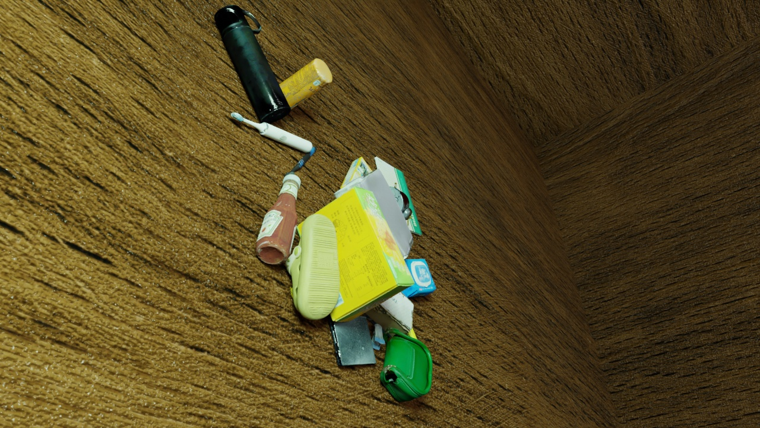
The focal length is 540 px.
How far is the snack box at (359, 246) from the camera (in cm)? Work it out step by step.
Opposite edges: (327, 204), (377, 305)
Actual size parallel to the image plane ≈ 21.3 cm
Size in pixels = √((377 − 327)² + (305 − 204)²) = 113 px
Distance from the camera = focal length × actual size ÷ size in pixels = 540 × 21.3 ÷ 113 = 101.8 cm
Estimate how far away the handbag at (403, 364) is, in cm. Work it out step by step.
Opposite edges: (399, 331), (399, 401)
Actual size parallel to the image plane ≈ 14.5 cm
Size in pixels = 401 − 331 = 70 px
Distance from the camera = focal length × actual size ÷ size in pixels = 540 × 14.5 ÷ 70 = 111.9 cm
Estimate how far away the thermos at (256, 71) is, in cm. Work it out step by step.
Opposite edges: (229, 5), (276, 121)
Actual size parallel to the image plane ≈ 25.9 cm
Size in pixels = √((276 − 229)² + (121 − 5)²) = 125 px
Distance from the camera = focal length × actual size ÷ size in pixels = 540 × 25.9 ÷ 125 = 111.9 cm
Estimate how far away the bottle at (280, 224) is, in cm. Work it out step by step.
Opposite edges: (292, 172), (268, 264)
Actual size parallel to the image plane ≈ 17.4 cm
Size in pixels = √((292 − 268)² + (264 − 172)²) = 95 px
Distance from the camera = focal length × actual size ÷ size in pixels = 540 × 17.4 ÷ 95 = 98.9 cm
